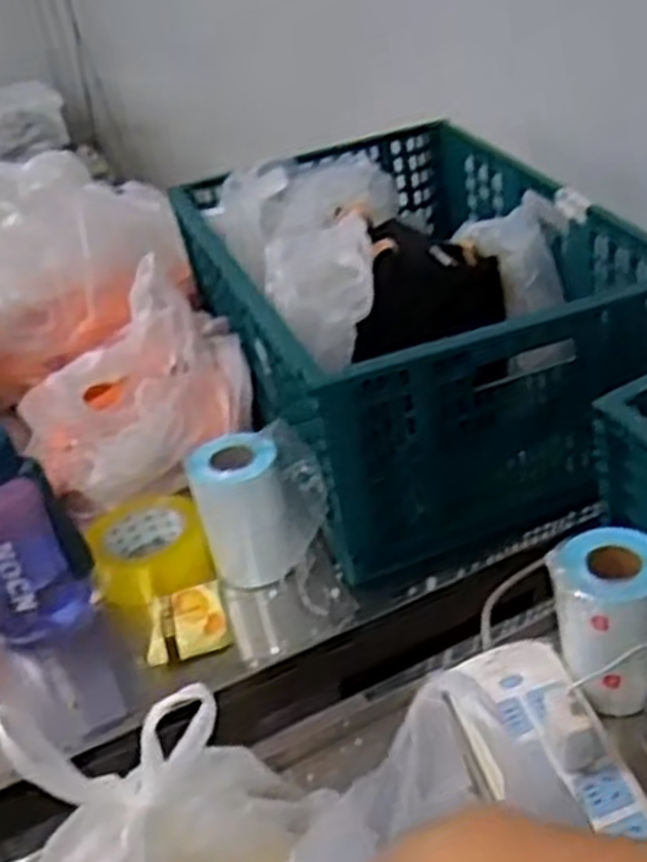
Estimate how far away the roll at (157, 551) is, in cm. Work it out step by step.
Edge pixels: (94, 568), (204, 530)
Physical size ~ 11.6 cm
Apparent size = sqrt((204 - 94)**2 + (568 - 530)**2) = 116 px
Focal length ~ 970 px
Distance = focal length * physical size / apparent size = 970 * 11.6 / 116 = 97.0 cm
